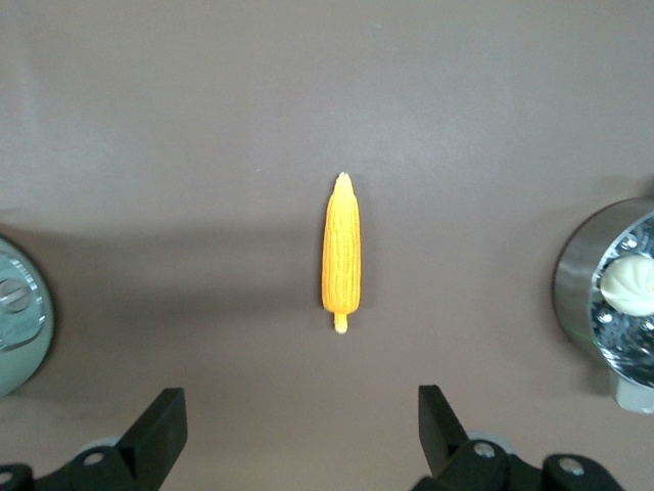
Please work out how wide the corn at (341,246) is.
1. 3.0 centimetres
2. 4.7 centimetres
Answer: 2
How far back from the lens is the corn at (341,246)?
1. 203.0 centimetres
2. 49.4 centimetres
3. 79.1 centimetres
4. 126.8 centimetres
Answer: 2
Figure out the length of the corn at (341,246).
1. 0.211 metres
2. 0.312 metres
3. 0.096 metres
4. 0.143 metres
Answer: 1
